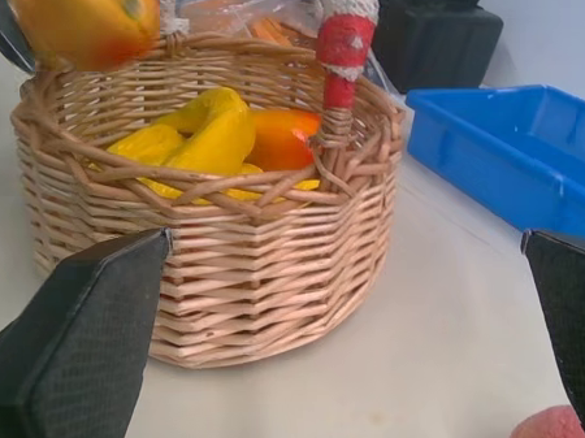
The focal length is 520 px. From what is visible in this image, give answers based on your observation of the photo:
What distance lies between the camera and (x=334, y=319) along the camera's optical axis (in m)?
0.25

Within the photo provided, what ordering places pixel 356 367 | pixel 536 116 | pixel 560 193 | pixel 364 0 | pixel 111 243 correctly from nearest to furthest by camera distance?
pixel 111 243 < pixel 364 0 < pixel 356 367 < pixel 560 193 < pixel 536 116

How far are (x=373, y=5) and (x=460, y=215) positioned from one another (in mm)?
264

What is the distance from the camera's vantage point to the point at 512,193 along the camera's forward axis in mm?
403

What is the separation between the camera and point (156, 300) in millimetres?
94

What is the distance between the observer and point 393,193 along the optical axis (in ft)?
0.88

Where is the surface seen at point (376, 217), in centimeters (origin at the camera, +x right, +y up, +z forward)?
(3.9, 0.1, 23.9)

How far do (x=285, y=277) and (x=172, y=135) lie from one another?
144mm

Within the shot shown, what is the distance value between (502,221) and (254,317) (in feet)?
0.88

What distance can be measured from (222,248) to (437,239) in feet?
0.73

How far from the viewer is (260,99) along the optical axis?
36.2 cm

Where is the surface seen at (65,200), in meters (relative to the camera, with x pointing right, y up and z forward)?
(-0.091, 0.007, 0.213)

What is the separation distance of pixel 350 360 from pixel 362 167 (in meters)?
0.11

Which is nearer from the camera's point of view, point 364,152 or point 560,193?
point 364,152

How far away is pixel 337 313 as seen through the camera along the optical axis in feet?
0.84

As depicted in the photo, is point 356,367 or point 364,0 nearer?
point 364,0

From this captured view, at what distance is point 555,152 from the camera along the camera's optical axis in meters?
0.58

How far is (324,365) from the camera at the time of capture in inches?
10.17

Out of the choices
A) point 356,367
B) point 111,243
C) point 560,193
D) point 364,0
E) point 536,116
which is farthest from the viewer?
point 536,116

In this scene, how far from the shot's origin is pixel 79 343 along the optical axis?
0.213 feet

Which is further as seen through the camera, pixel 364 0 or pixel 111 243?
pixel 364 0

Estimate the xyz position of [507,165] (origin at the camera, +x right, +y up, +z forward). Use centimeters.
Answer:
(17.1, 4.3, 40.1)

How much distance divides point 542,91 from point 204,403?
553mm
